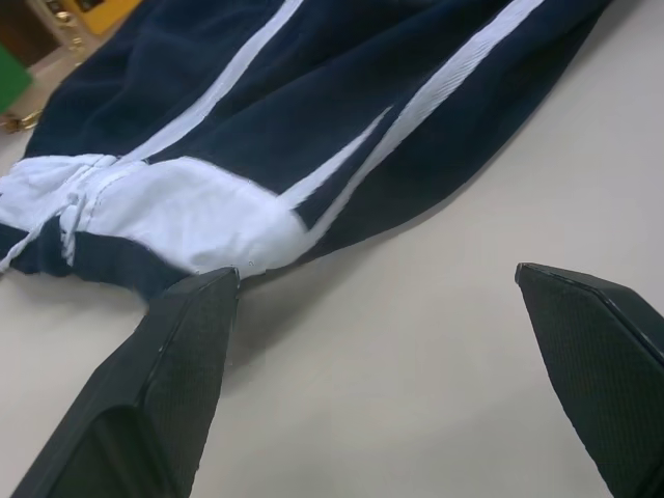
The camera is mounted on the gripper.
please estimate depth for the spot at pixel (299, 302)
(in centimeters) Looks like 17.1 cm.
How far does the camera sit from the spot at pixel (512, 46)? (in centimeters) Looks like 16.5 cm.
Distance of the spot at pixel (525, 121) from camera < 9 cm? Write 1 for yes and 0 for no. 0
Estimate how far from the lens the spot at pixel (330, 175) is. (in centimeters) It's roughly 15.1 cm from the lens.
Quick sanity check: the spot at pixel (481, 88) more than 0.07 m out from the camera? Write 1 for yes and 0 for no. 1
